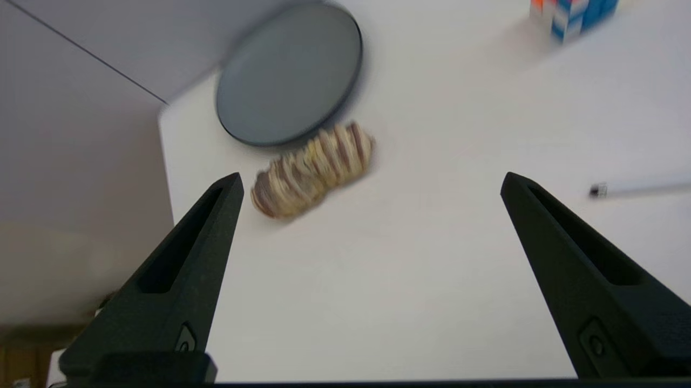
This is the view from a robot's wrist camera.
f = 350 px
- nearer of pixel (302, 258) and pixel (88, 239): pixel (302, 258)
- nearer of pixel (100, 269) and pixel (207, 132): pixel (207, 132)
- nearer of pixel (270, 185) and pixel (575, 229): pixel (575, 229)
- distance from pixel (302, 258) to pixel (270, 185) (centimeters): 9.0
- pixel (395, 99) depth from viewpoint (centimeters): 41.2
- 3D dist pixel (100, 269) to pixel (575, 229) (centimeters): 113.0
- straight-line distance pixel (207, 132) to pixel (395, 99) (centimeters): 28.7
